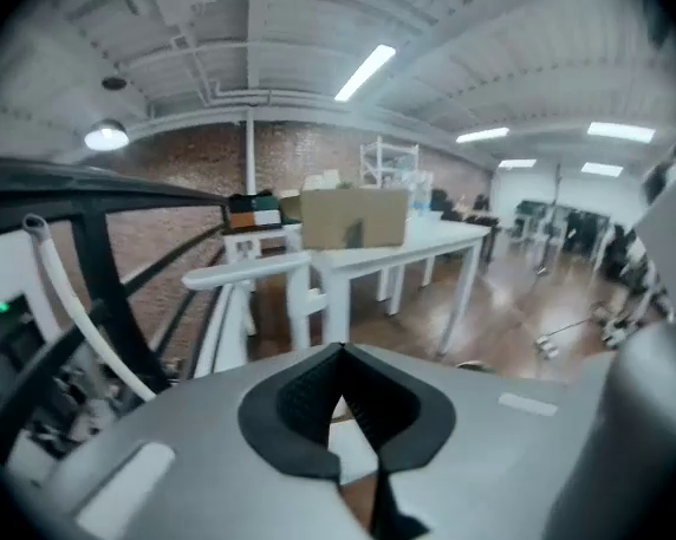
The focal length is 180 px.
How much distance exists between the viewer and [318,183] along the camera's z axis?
1.336m

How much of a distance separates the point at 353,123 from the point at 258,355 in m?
3.379

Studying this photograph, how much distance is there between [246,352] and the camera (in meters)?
0.979

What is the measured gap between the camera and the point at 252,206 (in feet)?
2.789

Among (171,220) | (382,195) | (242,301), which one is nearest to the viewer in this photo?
(382,195)

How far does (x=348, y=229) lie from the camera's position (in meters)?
0.375

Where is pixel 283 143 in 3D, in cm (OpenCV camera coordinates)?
(-79.6, -183.6, 218.8)

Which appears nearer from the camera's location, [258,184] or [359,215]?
[359,215]

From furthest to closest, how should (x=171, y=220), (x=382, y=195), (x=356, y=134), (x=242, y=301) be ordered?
1. (x=356, y=134)
2. (x=171, y=220)
3. (x=242, y=301)
4. (x=382, y=195)

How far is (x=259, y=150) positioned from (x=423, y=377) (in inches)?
113.94

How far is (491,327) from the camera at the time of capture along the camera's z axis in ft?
3.688

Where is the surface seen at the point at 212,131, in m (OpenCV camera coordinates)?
(-1.714, -1.877, 1.733)

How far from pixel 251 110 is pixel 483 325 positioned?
3.591 meters

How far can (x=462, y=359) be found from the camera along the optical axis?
3.004ft

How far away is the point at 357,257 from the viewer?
0.373 m

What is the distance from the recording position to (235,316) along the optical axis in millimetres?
1086

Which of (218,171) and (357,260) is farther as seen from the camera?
(218,171)

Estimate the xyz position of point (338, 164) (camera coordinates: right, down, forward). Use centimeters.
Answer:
(1.3, -170.8, 263.0)

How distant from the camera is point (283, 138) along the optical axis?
85.23 inches

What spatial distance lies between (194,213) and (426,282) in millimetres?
2972

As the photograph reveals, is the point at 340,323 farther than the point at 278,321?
No

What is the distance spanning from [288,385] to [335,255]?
316 millimetres

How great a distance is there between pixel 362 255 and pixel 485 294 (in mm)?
1895
